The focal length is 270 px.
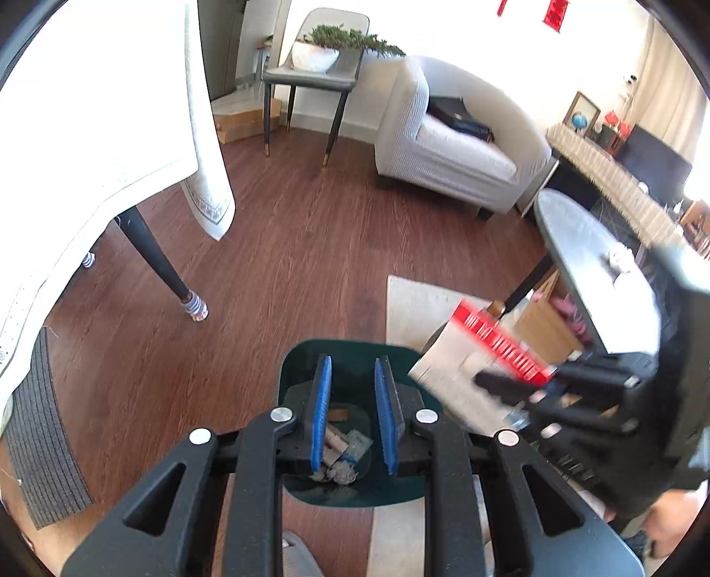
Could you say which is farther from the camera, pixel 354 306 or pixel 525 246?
pixel 525 246

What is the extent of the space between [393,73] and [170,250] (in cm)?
139.9

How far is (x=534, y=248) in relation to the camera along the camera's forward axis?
127.6 cm

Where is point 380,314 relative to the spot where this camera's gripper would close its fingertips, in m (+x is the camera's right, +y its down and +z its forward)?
(0.077, 0.021, 0.637)

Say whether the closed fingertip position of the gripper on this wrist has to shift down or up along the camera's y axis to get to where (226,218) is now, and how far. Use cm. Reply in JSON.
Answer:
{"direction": "up", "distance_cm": 15.9}

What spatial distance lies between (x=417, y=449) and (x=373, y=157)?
5.066 ft

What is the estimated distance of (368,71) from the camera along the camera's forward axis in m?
1.123

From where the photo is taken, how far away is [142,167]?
8.19 inches

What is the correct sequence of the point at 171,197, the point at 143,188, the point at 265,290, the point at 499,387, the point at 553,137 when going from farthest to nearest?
the point at 553,137 → the point at 171,197 → the point at 265,290 → the point at 143,188 → the point at 499,387

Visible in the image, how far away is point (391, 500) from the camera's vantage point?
271 millimetres

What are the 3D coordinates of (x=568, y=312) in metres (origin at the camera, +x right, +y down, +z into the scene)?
(0.332, 0.028, 0.322)

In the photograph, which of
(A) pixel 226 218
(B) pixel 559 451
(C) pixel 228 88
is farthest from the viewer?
(C) pixel 228 88

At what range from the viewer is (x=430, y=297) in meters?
0.852

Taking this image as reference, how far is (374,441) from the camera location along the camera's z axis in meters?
0.537

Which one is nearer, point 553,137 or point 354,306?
point 354,306

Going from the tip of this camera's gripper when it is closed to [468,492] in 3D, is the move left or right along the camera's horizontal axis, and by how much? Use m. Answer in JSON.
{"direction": "right", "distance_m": 0.027}

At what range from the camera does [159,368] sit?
1.701ft

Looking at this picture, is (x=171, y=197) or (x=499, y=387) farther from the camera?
(x=171, y=197)

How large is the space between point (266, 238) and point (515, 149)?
1.130 metres

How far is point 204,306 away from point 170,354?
0.156 m

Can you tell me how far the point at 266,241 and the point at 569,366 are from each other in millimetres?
845

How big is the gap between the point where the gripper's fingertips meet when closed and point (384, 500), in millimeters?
273

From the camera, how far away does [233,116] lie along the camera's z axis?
1229 mm

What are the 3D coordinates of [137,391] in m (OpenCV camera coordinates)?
(-0.510, 0.230, 0.467)

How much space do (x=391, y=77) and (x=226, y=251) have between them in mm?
1279

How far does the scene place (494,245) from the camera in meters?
1.158

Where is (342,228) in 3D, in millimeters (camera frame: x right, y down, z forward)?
(-36, -232, 952)
